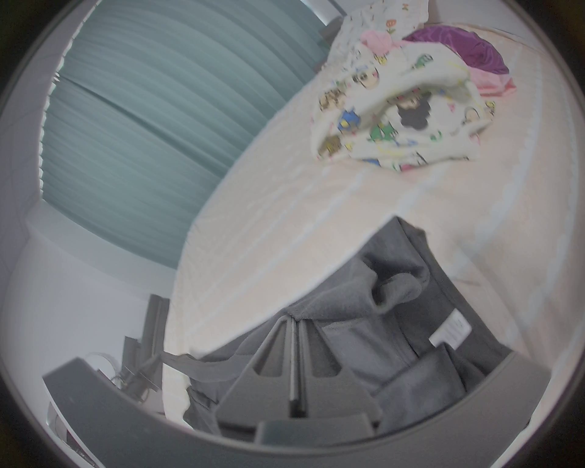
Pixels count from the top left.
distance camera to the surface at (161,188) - 1.29 m
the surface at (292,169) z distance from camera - 0.35 m
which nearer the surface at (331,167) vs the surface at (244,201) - the surface at (331,167)
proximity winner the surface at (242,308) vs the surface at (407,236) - the surface at (407,236)
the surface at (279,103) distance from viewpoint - 1.09 m
